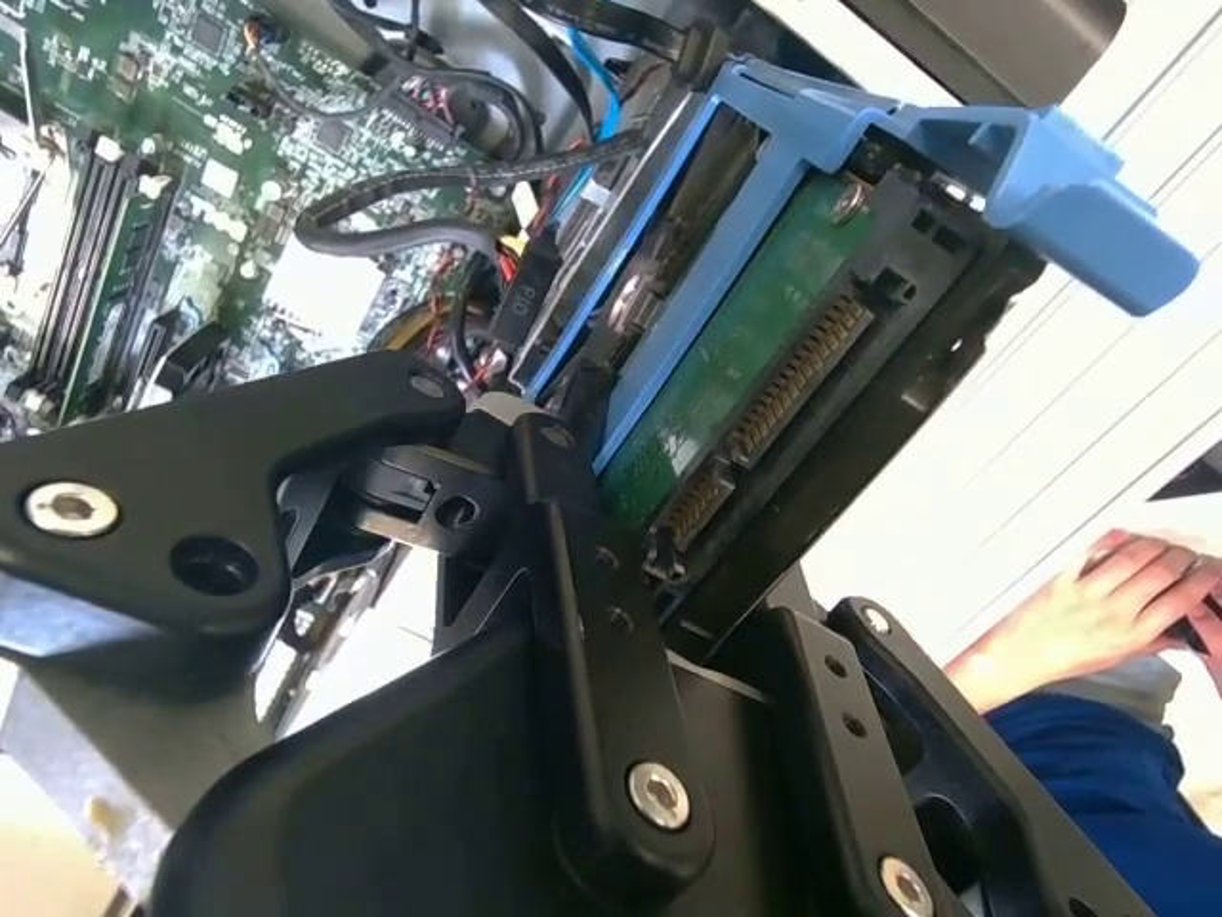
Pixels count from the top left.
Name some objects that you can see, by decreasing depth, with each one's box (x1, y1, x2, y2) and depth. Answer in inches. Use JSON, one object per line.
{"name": "green motherboard", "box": [0, 0, 498, 426], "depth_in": 12.8}
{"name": "black cable", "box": [328, 0, 542, 159], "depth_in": 12.7}
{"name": "black cable", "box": [248, 44, 399, 122], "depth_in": 12.1}
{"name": "black cable", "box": [447, 266, 477, 386], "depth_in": 11.7}
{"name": "black cable", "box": [296, 132, 643, 264], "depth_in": 7.3}

